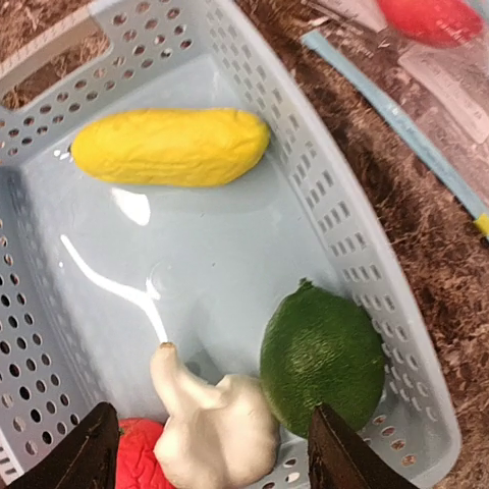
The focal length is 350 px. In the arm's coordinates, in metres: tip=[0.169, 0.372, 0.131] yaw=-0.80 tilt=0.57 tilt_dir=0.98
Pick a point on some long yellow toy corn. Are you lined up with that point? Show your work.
Long yellow toy corn: pixel (169, 148)
Where the gripper would land: (239, 350)
Error right in the image ≈ -0.031 m
Error up in the image ≈ 0.110 m
Image right, in the arm's axes = (cos(yaw), sin(yaw)) = (cos(-0.80), sin(-0.80)) = (0.697, -0.717)
Image up, in the arm's axes = (-sin(yaw), cos(yaw)) = (0.717, 0.697)
Move = error right · image right + error up · image up = -0.031 · (0.697, -0.717) + 0.110 · (0.717, 0.697) = (0.057, 0.099) m
New position = tip + move = (0.169, 0.372) + (0.057, 0.099) = (0.226, 0.471) m
Length of the move = √(0.057² + 0.099²) = 0.114 m
Lined up (within 0.02 m)? 0.114 ≥ 0.02, so no
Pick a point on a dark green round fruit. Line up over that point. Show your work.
Dark green round fruit: pixel (322, 357)
Where the gripper would land: (239, 350)
Error right in the image ≈ 0.042 m
Error up in the image ≈ 0.007 m (measured parallel to the ground, though from here the point appears below the landing spot)
Image right, in the arm's axes = (cos(yaw), sin(yaw)) = (cos(-0.80), sin(-0.80)) = (0.697, -0.717)
Image up, in the arm's axes = (-sin(yaw), cos(yaw)) = (0.717, 0.697)
Move = error right · image right + error up · image up = 0.042 · (0.697, -0.717) + 0.007 · (0.717, 0.697) = (0.034, -0.025) m
New position = tip + move = (0.169, 0.372) + (0.034, -0.025) = (0.203, 0.347) m
Length of the move = √(0.034² + (-0.025)²) = 0.042 m
Lined up before moving (within 0.02 m)? 0.042 ≥ 0.02, so no
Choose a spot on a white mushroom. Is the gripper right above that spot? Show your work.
White mushroom: pixel (212, 428)
Where the gripper would land: (239, 350)
Error right in the image ≈ -0.011 m
Error up in the image ≈ -0.039 m
Image right, in the arm's axes = (cos(yaw), sin(yaw)) = (cos(-0.80), sin(-0.80)) = (0.697, -0.717)
Image up, in the arm's axes = (-sin(yaw), cos(yaw)) = (0.717, 0.697)
Move = error right · image right + error up · image up = -0.011 · (0.697, -0.717) + (-0.039) · (0.717, 0.697) = (-0.036, -0.019) m
New position = tip + move = (0.169, 0.372) + (-0.036, -0.019) = (0.133, 0.353) m
Length of the move = √((-0.036)² + (-0.019)²) = 0.041 m
Lined up (within 0.02 m)? 0.041 ≥ 0.02, so no
